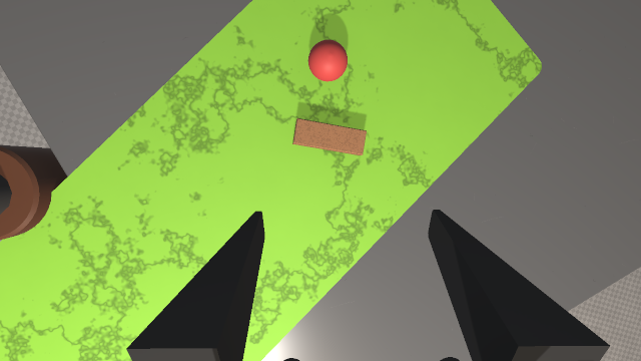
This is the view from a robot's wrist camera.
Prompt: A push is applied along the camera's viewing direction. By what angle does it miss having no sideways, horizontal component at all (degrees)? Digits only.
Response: 8

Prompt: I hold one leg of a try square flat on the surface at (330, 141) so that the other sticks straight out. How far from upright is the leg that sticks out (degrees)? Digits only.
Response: 0

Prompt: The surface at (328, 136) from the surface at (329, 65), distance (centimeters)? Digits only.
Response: 6.9

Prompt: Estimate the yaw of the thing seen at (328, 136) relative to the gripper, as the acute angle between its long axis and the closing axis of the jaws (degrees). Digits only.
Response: 10

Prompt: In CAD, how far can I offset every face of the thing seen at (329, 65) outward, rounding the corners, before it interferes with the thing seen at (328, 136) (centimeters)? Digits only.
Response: 4.2

